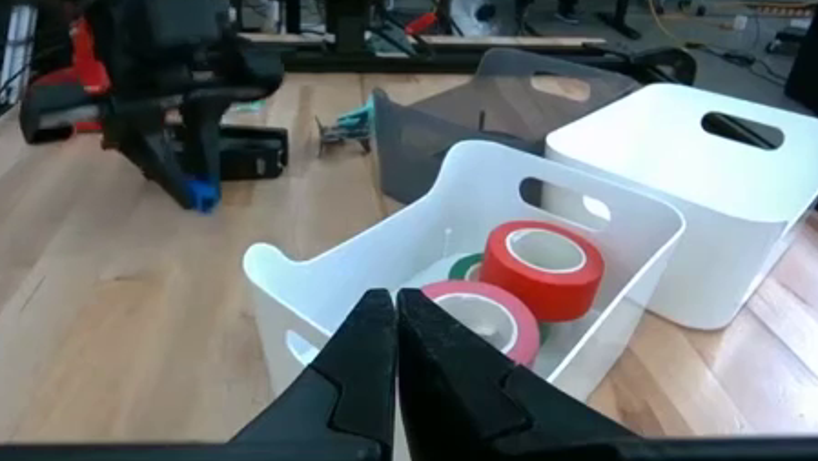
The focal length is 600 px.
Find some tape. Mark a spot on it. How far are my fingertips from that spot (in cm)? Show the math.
Where the fingertips would meet: pixel (408, 327), depth: about 10.9 cm
Tape: pixel (541, 259), depth: about 31.1 cm
Ahead = object depth - fingertip depth = 31.1 - 10.9 = 20.2 cm
Right of the fingertips: about 9.0 cm
Down from the fingertips: about -0.1 cm
Total distance = sqrt(ahead^2 + right^2 + down^2) = sqrt(20.2^2 + 9.0^2 + (-0.1)^2) = 22.1 cm
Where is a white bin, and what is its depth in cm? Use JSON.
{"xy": [306, 294], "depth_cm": 27.6}
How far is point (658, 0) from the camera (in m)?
4.26
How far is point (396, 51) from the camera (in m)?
0.74
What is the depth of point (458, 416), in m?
0.07
